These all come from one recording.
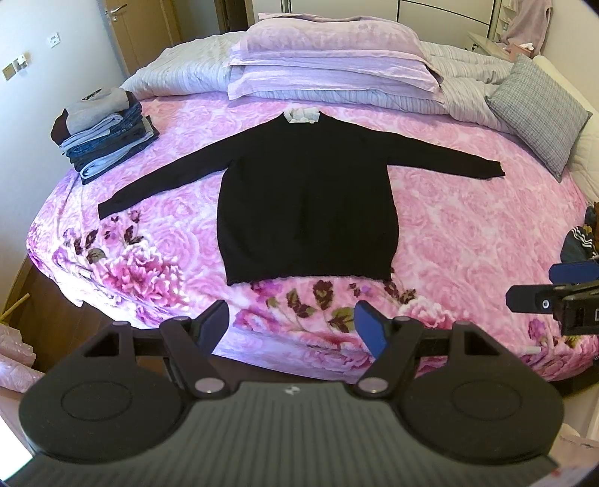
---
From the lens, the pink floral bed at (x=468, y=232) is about 0.600 meters away.
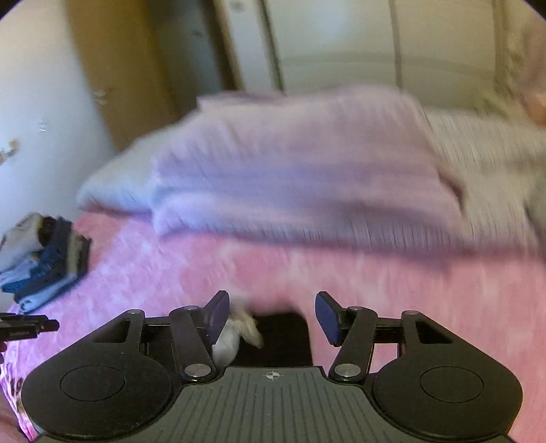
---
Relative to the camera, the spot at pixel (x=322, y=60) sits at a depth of 1.377 meters.
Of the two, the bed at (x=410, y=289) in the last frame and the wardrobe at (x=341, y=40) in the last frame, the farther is the wardrobe.
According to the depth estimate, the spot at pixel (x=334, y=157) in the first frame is 0.745 meters from the camera.
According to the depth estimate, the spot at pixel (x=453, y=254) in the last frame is 0.401 meters from the camera.
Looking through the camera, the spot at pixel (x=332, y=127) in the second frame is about 0.378 meters away.
